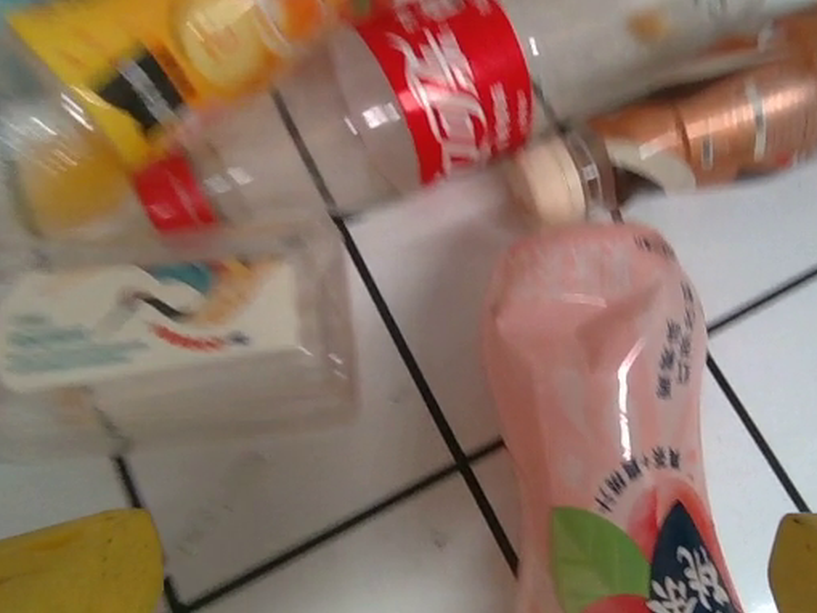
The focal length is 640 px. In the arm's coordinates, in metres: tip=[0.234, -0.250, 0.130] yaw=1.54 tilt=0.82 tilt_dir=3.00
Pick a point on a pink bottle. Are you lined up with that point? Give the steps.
Pink bottle: pixel (628, 454)
Spot straight below the gripper: (415, 545)
Gap right in the image ≈ 0.050 m
Gap up in the image ≈ 0.022 m
Image right, in the arm's axes = (cos(yaw), sin(yaw)) = (cos(1.54), sin(1.54)) = (0.031, 1.000)
Image up, in the arm's axes = (-sin(yaw), cos(yaw)) = (-1.000, 0.031)
Move = gap right × image right + gap up × image up = 0.050 × (0.031, 1.000) + 0.022 × (-1.000, 0.031) = (-0.020, 0.051) m
New position = tip + move = (0.234, -0.250) + (-0.020, 0.051) = (0.214, -0.199) m
Length of the move = √((-0.020)² + 0.051²) = 0.055 m
Lined up (within 0.02 m)? 0.055 ≥ 0.02, so no
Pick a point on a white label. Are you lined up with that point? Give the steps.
White label: pixel (140, 332)
Spot straight below the gripper: (415, 545)
Gap right in the image ≈ -0.075 m
Gap up in the image ≈ 0.050 m
Image right, in the arm's axes = (cos(yaw), sin(yaw)) = (cos(1.54), sin(1.54)) = (0.031, 1.000)
Image up, in the arm's axes = (-sin(yaw), cos(yaw)) = (-1.000, 0.031)
Move = gap right × image right + gap up × image up = -0.075 × (0.031, 1.000) + 0.050 × (-1.000, 0.031) = (-0.052, -0.073) m
New position = tip + move = (0.234, -0.250) + (-0.052, -0.073) = (0.182, -0.323) m
Length of the move = √((-0.052)² + (-0.073)²) = 0.090 m
Lined up (within 0.02 m)? 0.090 ≥ 0.02, so no
